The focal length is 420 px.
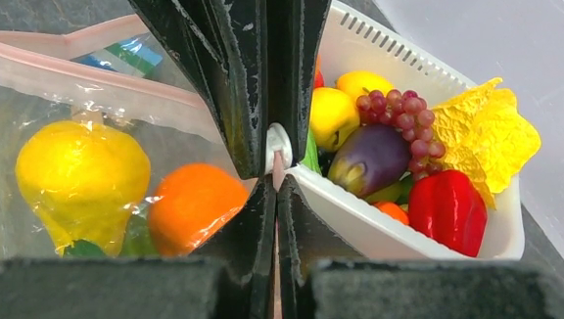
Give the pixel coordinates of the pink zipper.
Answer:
(86, 68)

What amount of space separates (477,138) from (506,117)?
2.61 inches

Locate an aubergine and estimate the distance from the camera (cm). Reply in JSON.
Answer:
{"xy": [373, 158], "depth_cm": 43.4}

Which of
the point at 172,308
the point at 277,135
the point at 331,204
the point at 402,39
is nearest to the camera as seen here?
the point at 172,308

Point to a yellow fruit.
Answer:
(82, 172)

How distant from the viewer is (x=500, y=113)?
482 mm

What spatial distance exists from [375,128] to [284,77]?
367mm

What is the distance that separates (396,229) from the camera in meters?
0.359

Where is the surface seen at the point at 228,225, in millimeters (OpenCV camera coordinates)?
(-12, 15, 97)

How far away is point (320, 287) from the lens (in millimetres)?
34

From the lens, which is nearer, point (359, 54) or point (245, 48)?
point (245, 48)

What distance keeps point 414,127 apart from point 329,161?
10.3 cm

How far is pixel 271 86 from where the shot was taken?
12.5 centimetres

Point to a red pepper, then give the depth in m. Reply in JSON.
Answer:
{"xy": [448, 206], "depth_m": 0.411}

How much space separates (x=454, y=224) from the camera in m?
0.402

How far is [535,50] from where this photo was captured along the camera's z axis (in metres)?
0.658

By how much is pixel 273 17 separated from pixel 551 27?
0.687m

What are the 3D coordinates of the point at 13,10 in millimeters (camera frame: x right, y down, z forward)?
(-338, -188, 517)

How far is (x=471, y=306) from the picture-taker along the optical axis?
0.032 m

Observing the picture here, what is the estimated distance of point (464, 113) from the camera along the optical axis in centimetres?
44.8

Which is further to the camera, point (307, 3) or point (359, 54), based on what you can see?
point (359, 54)
